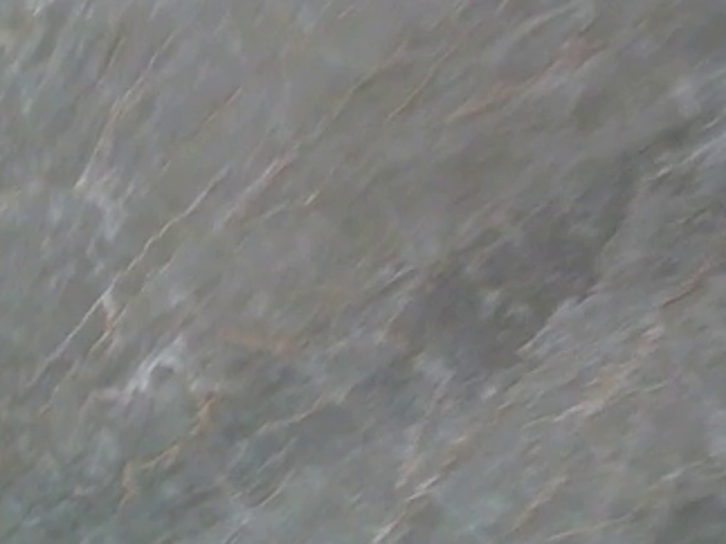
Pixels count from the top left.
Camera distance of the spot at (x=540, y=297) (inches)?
9.6
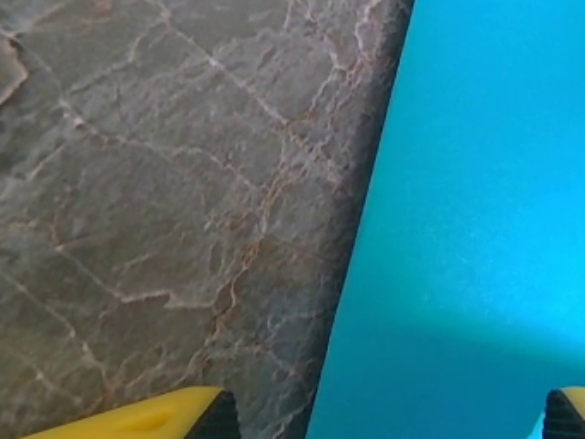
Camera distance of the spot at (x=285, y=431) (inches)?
4.1
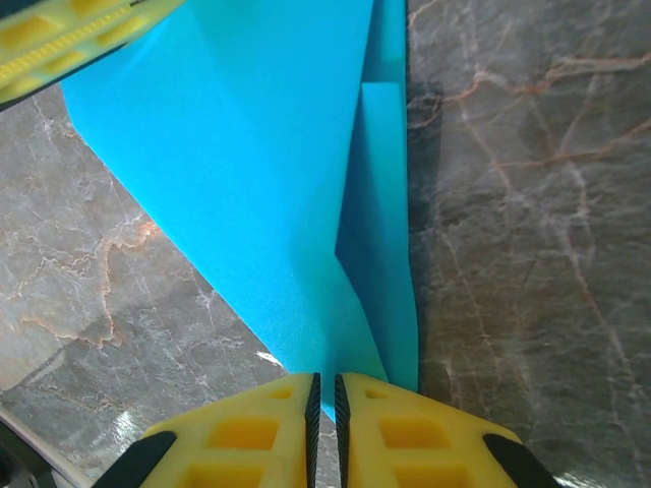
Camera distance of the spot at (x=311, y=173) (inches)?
3.0
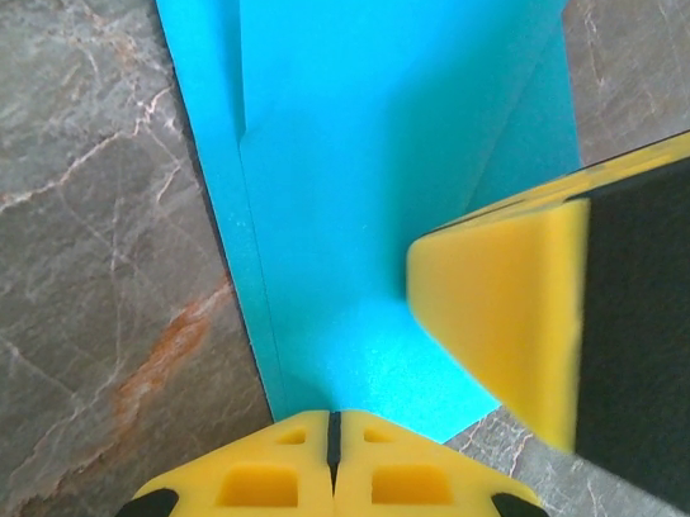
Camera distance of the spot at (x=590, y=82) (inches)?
5.0
